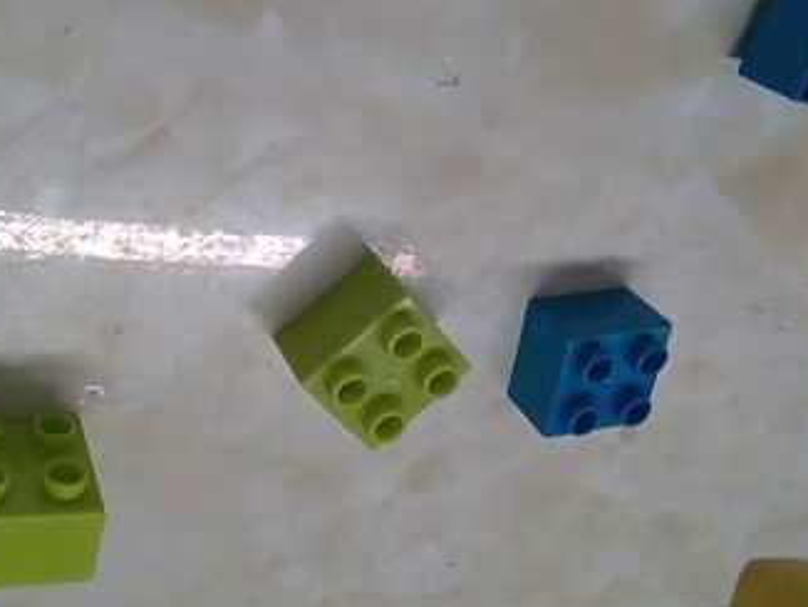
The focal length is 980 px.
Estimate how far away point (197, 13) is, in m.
0.188
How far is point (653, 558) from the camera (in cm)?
33.0
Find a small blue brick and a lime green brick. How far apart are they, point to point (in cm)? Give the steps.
Small blue brick: at (593, 348), depth ≈ 24.1 cm
Lime green brick: at (368, 353), depth ≈ 21.7 cm
Gap in the image plane ≈ 5.8 cm
Depth gap = 24.1 - 21.7 = 2.4 cm
Distance = √(gap in the image plane² + depth gap²) = √(5.8² + 2.4²) = 6.3 cm
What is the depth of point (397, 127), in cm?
21.5
